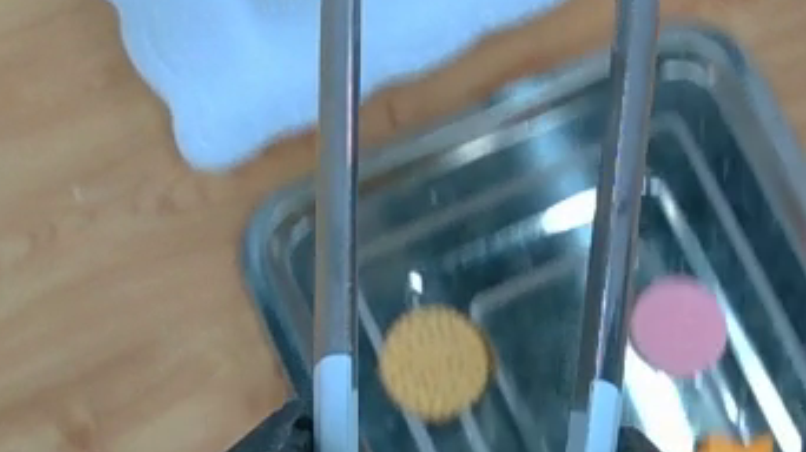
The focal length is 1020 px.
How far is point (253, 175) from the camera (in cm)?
47.8
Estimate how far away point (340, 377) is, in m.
0.13
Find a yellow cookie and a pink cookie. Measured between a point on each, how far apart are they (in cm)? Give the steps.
Yellow cookie: pixel (434, 363), depth ≈ 45.4 cm
Pink cookie: pixel (677, 314), depth ≈ 46.4 cm
Difference across the image ≈ 11.2 cm
Depth difference = 46.4 − 45.4 = 1.0 cm
Total distance = √(difference across the image² + depth difference²) = √(11.2² + 1.0²) = 11.2 cm
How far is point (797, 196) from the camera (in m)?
0.48
